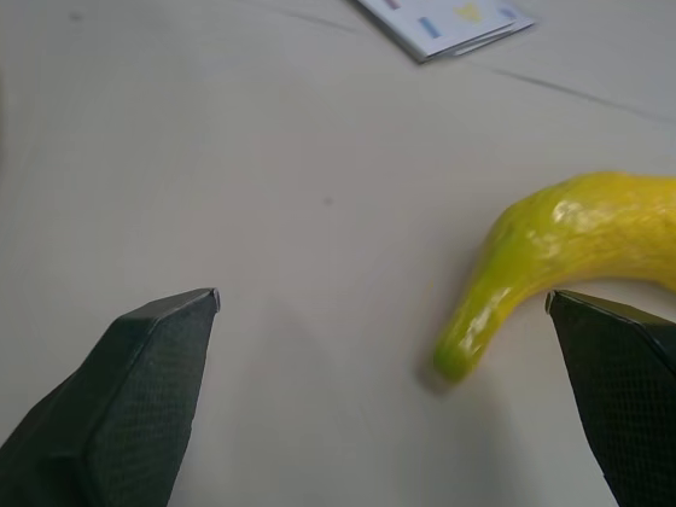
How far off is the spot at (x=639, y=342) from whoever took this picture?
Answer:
70mm
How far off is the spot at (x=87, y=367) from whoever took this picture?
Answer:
64mm
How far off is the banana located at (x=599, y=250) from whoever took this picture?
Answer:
132mm
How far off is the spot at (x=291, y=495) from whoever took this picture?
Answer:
111mm
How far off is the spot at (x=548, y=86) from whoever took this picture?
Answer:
225mm
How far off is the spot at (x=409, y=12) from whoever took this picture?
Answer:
242mm
